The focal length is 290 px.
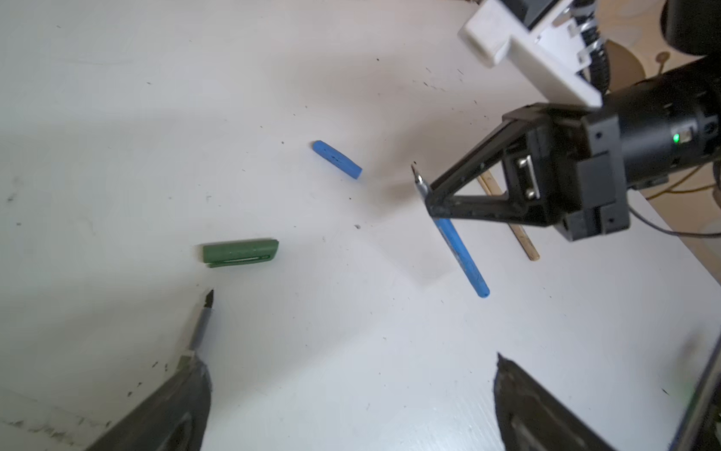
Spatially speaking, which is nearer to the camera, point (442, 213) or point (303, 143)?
point (442, 213)

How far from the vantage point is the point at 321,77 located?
36.6 cm

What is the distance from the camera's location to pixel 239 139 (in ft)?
0.938

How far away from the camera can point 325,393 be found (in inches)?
8.66

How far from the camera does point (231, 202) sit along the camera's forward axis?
25.5cm

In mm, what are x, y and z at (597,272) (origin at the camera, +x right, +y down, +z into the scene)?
(309, 56, 387)

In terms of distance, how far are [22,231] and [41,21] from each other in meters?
0.216

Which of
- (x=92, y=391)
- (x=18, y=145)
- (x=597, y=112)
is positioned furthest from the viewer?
(x=18, y=145)

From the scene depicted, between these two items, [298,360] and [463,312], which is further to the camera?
[463,312]

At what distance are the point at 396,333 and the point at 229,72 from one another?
0.316 m

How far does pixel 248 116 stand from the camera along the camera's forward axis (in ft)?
0.988

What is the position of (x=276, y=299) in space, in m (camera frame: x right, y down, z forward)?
(-0.069, 0.055, 0.235)

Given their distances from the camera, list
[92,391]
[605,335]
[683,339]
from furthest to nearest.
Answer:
[683,339] > [605,335] > [92,391]

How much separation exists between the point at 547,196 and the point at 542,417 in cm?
14.4

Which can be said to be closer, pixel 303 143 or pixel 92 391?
pixel 92 391

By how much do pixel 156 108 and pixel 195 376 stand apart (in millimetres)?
276

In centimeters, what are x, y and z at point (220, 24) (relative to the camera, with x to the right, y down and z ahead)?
(-17.5, -23.5, 34.5)

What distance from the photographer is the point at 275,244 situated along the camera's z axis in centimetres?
24.3

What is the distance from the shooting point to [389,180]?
33.0 centimetres

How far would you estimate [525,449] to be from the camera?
8.4 cm

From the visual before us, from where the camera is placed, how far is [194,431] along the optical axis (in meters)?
0.088

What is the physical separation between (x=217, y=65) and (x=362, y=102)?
176 mm

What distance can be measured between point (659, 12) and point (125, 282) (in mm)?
825
